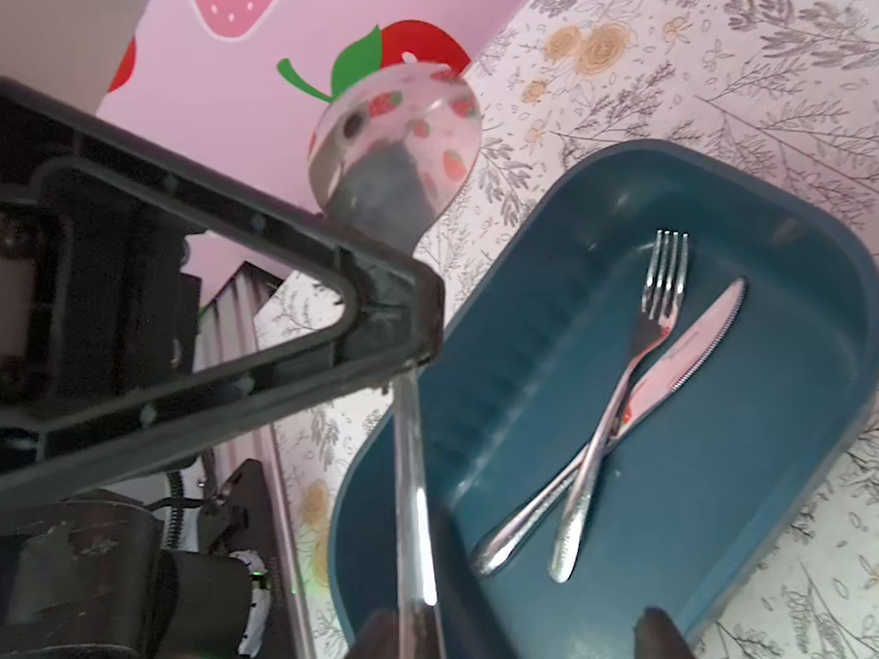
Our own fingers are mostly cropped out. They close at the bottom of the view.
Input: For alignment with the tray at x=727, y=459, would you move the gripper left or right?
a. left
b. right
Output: b
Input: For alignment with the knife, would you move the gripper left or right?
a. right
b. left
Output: a
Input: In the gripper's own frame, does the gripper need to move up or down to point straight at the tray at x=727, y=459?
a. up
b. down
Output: b
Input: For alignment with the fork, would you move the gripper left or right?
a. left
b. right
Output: b
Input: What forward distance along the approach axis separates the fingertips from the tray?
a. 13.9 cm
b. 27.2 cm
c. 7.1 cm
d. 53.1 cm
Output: a
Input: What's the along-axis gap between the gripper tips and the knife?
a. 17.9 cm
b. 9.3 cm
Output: a
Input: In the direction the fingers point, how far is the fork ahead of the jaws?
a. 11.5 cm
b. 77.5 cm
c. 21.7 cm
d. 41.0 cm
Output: c
